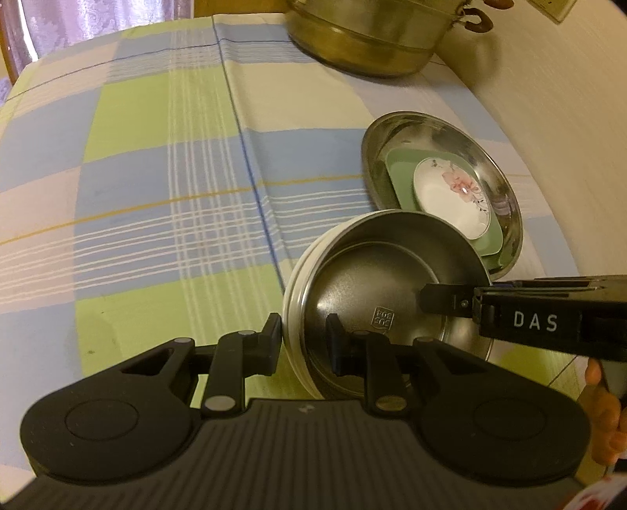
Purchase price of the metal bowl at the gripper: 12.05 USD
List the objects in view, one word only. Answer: Tableware
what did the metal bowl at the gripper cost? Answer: The metal bowl cost 12.05 USD.
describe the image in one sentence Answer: A black gripper is at a metal bowl on a checked cloth, with a stack of dishes, a metal pot and part of a hand nearby.
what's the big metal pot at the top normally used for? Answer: Cooking food
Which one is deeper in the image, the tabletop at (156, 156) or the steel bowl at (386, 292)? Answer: tabletop
